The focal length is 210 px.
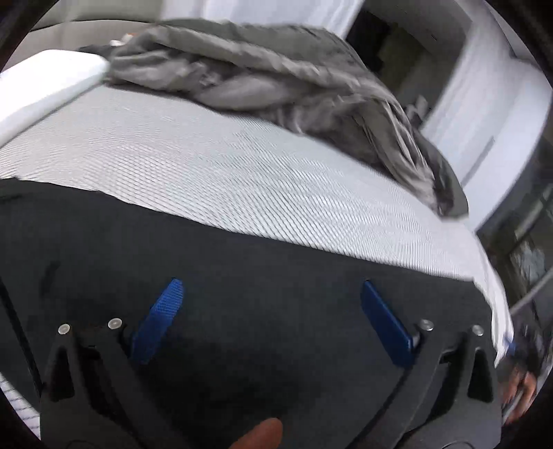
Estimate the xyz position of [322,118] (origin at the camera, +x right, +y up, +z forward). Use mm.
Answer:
(138, 287, 504)

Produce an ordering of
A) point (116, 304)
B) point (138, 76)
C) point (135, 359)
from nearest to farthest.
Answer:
1. point (135, 359)
2. point (116, 304)
3. point (138, 76)

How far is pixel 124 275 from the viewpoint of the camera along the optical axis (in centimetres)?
14.2

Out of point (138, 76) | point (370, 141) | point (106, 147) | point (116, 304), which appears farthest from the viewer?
point (370, 141)

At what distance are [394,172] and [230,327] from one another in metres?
0.65

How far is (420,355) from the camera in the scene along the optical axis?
0.171 ft

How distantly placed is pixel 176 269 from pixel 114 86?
580 millimetres

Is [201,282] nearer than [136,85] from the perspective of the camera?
Yes

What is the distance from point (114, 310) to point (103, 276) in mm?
32

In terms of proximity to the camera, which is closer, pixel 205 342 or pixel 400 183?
pixel 205 342

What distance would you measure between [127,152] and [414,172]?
735 millimetres

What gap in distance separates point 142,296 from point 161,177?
0.17 m

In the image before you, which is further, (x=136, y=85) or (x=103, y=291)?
(x=136, y=85)

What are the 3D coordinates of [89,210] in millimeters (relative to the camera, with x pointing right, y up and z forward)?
(-188, 17, 162)

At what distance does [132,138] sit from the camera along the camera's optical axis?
0.28 metres

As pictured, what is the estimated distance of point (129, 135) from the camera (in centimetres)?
27.7

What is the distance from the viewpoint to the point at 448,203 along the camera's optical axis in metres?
0.57

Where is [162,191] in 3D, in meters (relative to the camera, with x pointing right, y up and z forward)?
(-0.133, 0.043, 0.236)

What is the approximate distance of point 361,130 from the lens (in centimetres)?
52.0

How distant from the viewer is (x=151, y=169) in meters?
0.25

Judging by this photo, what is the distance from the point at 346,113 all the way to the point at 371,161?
179mm

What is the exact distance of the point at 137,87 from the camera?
1.277 feet

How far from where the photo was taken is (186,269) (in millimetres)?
171
